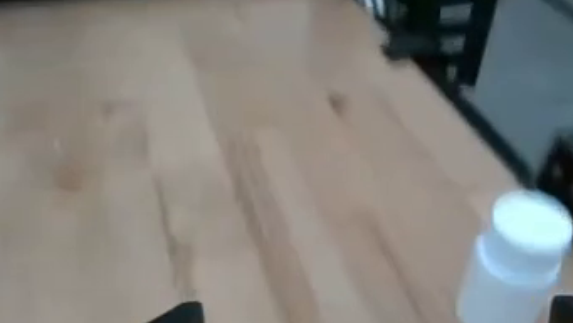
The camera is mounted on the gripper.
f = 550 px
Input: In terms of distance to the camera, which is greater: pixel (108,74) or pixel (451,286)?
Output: pixel (108,74)
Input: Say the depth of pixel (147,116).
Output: 16.6 inches
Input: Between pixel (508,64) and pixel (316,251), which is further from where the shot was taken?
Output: pixel (508,64)
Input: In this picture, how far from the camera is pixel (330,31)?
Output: 21.0 inches
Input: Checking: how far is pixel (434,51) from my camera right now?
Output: 19.4 inches
